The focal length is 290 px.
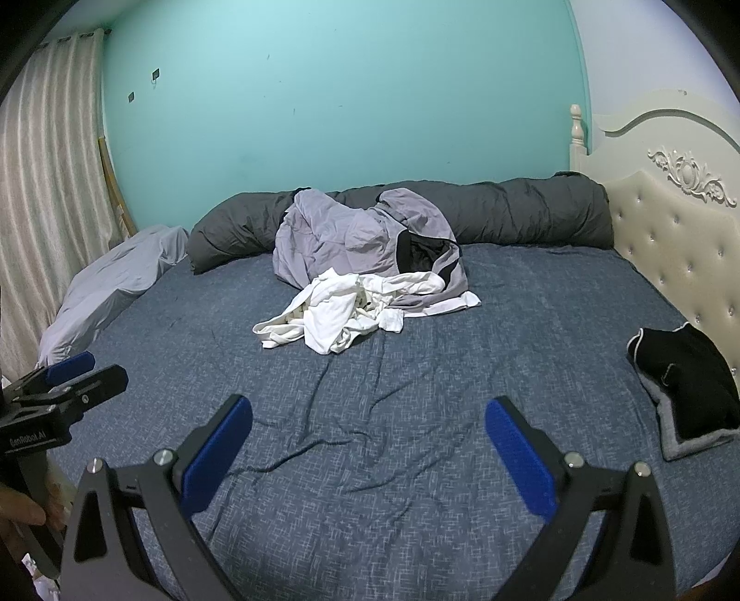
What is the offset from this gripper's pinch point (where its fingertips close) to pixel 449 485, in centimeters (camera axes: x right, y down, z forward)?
(11.2, 20.1, 21.9)

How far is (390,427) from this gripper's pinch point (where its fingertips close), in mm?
348

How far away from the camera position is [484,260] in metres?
0.84

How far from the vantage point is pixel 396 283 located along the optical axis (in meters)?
0.70

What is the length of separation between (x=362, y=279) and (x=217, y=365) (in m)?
0.42

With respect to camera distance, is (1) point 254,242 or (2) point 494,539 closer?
(2) point 494,539

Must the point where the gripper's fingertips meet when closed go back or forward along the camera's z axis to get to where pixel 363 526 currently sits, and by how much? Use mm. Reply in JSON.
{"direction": "forward", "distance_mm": 180}

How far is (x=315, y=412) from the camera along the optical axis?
1.587ft

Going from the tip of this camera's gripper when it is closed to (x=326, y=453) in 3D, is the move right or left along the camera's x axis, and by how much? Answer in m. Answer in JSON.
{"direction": "left", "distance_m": 0.072}

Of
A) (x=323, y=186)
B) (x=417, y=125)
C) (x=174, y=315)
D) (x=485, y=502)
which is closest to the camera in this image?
(x=485, y=502)

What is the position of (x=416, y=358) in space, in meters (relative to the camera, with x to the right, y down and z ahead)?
(0.091, 0.078, 0.561)

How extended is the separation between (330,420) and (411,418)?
13.9 centimetres

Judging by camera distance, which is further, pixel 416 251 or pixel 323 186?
pixel 323 186

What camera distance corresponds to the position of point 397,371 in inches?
21.23

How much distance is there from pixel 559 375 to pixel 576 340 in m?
0.12

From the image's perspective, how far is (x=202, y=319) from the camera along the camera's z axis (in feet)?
2.53

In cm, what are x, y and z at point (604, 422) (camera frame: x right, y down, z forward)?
(40.0, 17.6, 34.0)

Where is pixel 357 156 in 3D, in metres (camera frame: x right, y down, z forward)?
(-0.056, -0.722, 1.119)

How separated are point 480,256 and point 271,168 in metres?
1.04

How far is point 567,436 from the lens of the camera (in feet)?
1.16

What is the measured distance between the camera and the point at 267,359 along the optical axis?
1.969 ft

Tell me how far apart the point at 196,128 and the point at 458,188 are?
136.9 centimetres

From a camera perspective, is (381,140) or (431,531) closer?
(431,531)

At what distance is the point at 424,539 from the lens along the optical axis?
0.28 metres

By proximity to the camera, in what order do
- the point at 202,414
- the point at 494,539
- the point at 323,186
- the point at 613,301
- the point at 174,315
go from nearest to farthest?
the point at 494,539, the point at 202,414, the point at 613,301, the point at 174,315, the point at 323,186

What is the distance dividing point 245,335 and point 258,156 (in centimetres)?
98.7

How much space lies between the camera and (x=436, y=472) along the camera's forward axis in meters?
0.37
